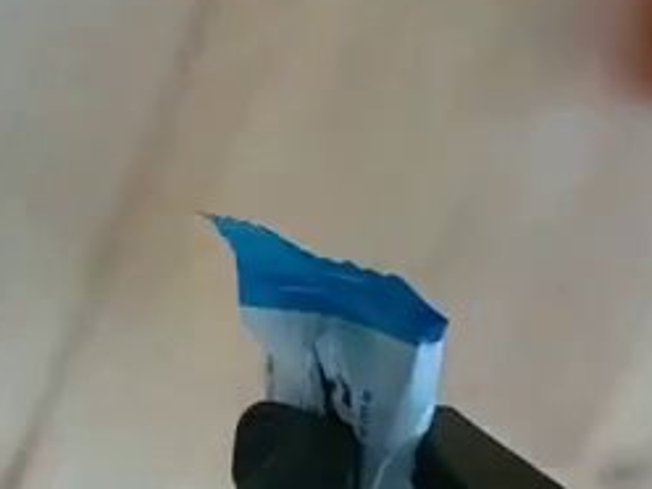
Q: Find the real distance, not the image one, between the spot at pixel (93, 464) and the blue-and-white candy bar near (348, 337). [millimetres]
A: 64
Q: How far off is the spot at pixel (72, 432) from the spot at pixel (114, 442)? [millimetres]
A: 7
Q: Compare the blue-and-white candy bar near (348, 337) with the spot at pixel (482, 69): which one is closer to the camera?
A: blue-and-white candy bar near (348, 337)
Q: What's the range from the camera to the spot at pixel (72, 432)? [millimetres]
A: 134
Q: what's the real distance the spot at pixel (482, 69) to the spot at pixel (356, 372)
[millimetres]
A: 59
